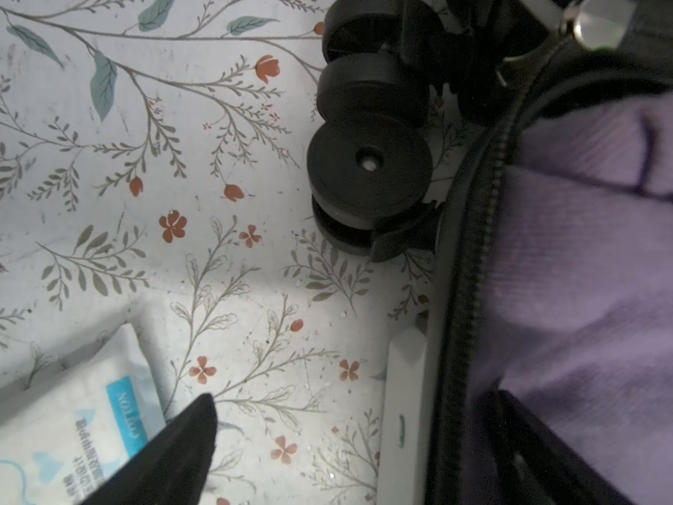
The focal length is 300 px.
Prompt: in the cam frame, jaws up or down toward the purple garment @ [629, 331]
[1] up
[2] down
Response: 1

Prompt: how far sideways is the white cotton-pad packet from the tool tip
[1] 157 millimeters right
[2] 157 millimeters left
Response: 2

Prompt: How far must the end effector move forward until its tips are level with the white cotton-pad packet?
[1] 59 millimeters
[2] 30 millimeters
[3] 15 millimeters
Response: 2

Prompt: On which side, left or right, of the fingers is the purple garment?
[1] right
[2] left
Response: 1

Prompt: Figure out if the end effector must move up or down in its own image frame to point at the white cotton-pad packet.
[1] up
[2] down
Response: 2

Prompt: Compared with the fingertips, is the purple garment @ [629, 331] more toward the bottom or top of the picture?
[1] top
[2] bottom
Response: 1

